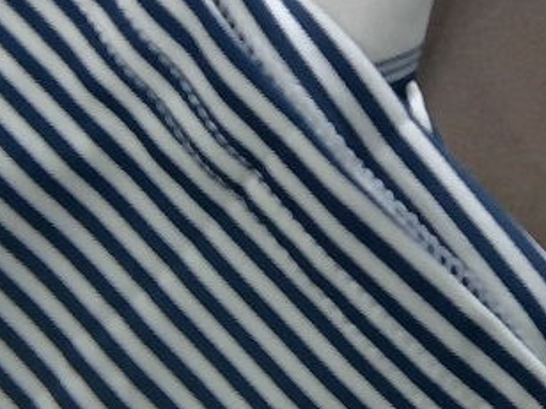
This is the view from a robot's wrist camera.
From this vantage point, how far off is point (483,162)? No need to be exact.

Approx. 15 centimetres.

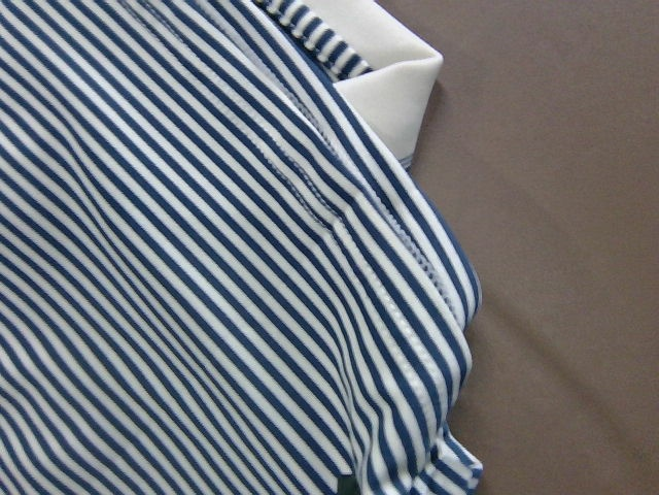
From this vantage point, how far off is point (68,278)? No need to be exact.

Approx. 18 centimetres.

